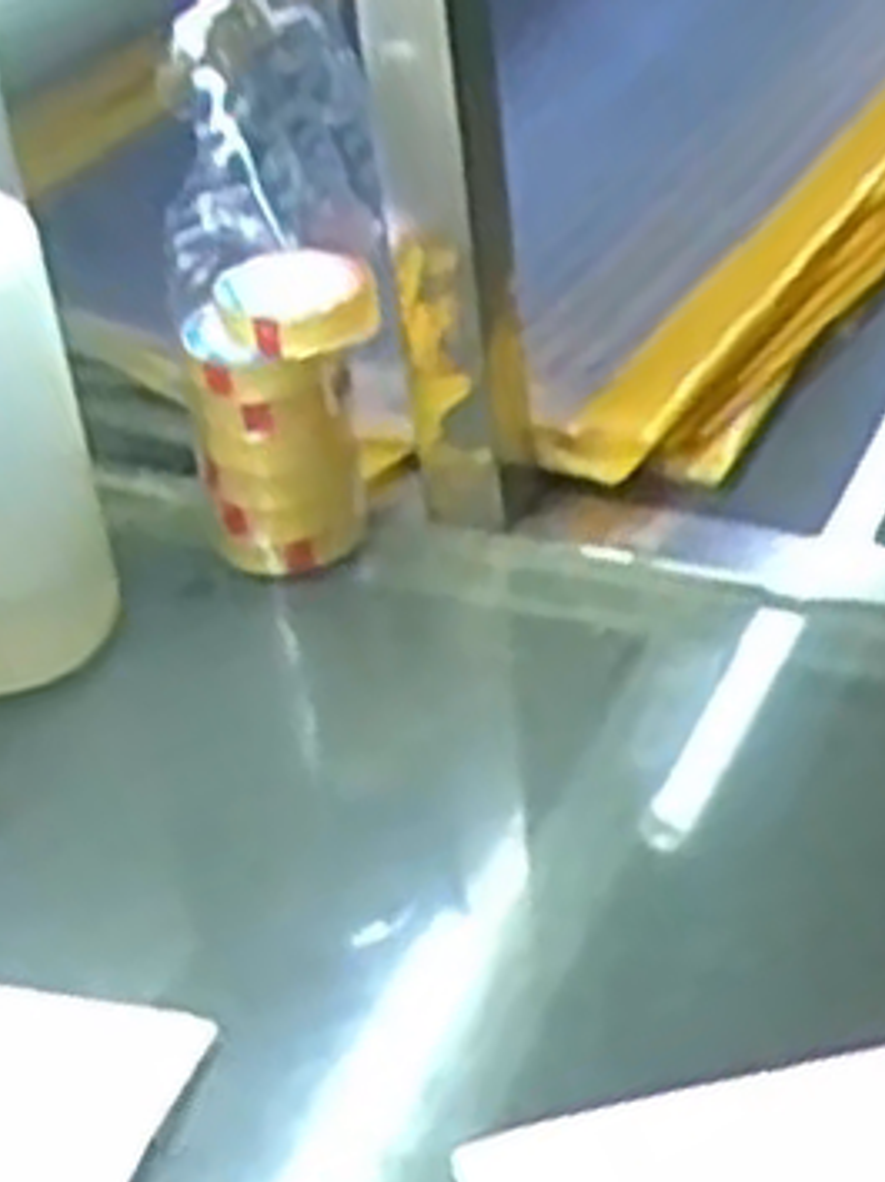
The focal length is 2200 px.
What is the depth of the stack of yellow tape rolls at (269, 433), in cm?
70.9
